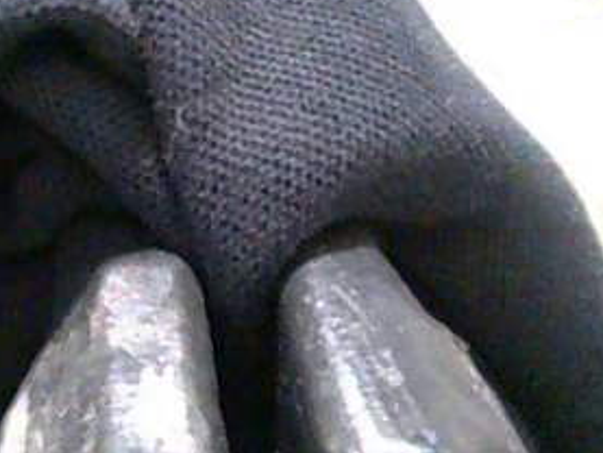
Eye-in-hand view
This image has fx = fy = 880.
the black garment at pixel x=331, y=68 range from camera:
8.2 centimeters
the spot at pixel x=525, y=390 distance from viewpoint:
9.8 centimeters
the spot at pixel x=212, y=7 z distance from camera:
8.3 centimeters
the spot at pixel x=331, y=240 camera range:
8.0 centimeters
